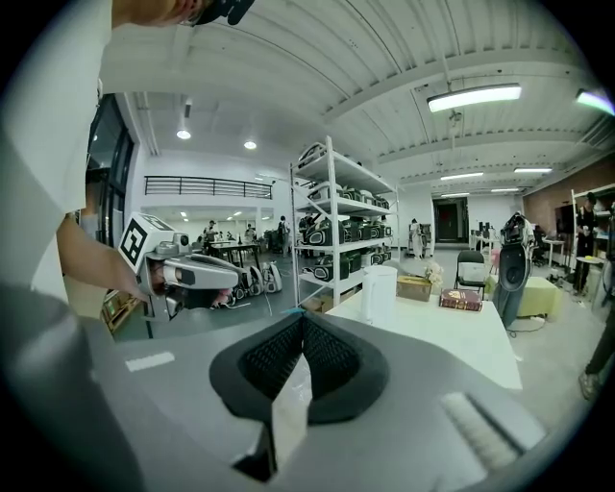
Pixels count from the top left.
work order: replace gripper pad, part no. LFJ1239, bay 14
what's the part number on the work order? LFJ1239
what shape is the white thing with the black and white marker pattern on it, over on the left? a cube
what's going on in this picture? a gripper's black jaws are in front of a white table in a big workshop, with a person holding another gripper device on the left and metal shelves full of equipment behind.
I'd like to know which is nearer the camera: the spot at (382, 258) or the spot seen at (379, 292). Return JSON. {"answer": "spot seen at (379, 292)"}
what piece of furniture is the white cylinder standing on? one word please table
